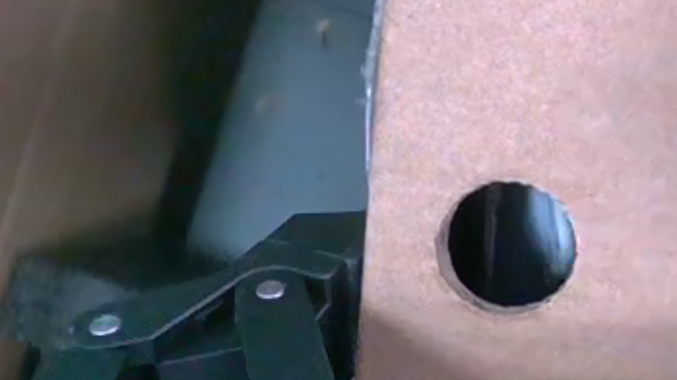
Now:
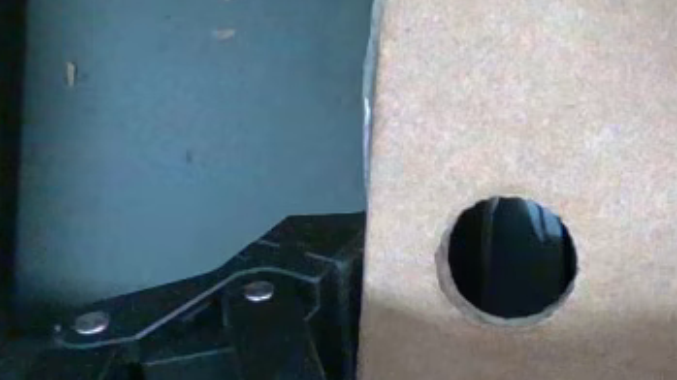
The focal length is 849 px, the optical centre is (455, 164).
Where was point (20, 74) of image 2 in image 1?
[226, 101]
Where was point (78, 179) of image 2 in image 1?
[245, 171]
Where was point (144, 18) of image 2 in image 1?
[312, 81]
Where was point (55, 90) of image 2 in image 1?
[246, 114]
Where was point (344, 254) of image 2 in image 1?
on the gripper
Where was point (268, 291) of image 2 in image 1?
on the gripper
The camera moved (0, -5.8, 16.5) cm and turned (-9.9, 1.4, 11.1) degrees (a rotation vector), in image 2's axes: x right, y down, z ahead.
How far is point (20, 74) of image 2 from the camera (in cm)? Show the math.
In image 1: (226, 101)
Lens distortion: small
Without the rotation = (226, 101) rotated by (9.9, -1.4, -11.1) degrees = (175, -1)
Disparity in x = 175 - 20 = 155 px
Pixels from centre = 175 - 455 = -280 px
Depth = (focal length * move right - pixels from centre * move ahead) / disparity = (849 * 0 - (-280) * 16.5) / 155 = (0 - (-4620)) / 155 = 4620 / 155 = 29.8 cm
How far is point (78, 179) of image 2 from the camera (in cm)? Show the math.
In image 1: (245, 171)
Lens distortion: small
Without the rotation = (245, 171) rotated by (9.9, -1.4, -11.1) degrees = (212, 67)
Disparity in x = 212 - 78 = 134 px
Pixels from centre = 212 - 455 = -243 px
Depth = (focal length * move right - pixels from centre * move ahead) / disparity = (849 * 0 - (-243) * 16.5) / 134 = (0 - (-4009.5)) / 134 = 4009.5 / 134 = 29.9 cm
